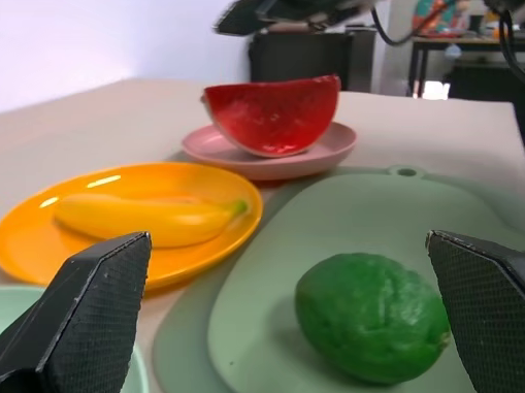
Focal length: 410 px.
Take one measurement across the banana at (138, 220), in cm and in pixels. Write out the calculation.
Actual size ≈ 13.3 cm
Opposite edges: (55, 217), (225, 225)
Size in the image = √((225 − 55)² + (225 − 217)²) = 170 px
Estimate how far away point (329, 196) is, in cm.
35.5
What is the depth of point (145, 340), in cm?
21.3
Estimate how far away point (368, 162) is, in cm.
42.9
